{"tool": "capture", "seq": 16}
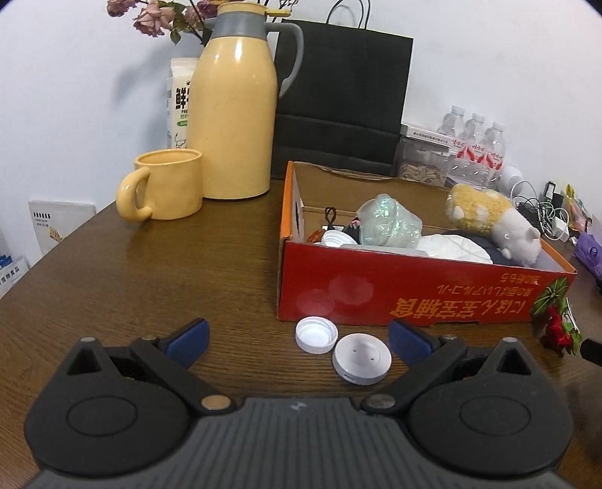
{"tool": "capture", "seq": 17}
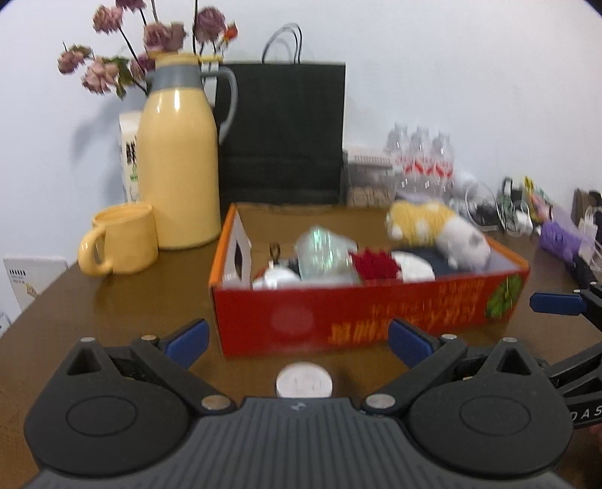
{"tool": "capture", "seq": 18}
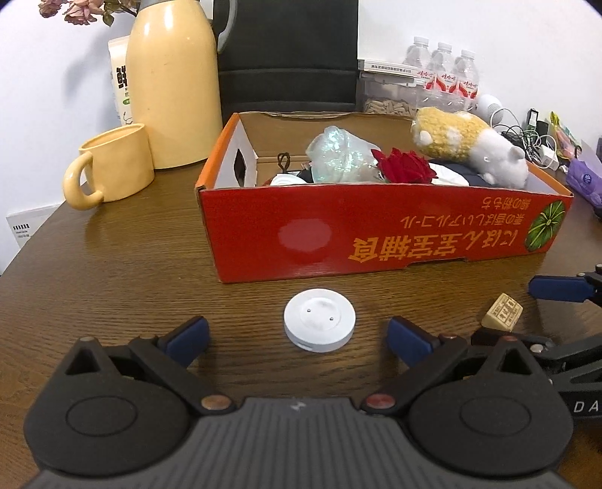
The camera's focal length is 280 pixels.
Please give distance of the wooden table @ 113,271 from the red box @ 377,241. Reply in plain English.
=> ~8.0 inches
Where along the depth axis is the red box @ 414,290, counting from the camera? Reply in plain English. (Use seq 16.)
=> About 7.5 inches.
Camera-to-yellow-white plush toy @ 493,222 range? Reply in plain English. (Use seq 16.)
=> That's 10.8 inches.
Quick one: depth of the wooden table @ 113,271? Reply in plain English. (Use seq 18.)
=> About 7.6 inches.
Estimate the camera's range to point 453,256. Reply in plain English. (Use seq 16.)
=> Approximately 10.0 inches.
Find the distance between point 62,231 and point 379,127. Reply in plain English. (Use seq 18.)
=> It comes to 16.8 inches.
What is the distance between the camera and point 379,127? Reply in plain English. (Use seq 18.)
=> Looks like 13.4 inches.
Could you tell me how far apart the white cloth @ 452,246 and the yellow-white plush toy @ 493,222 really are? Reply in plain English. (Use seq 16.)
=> Somewhere around 3.0 inches.
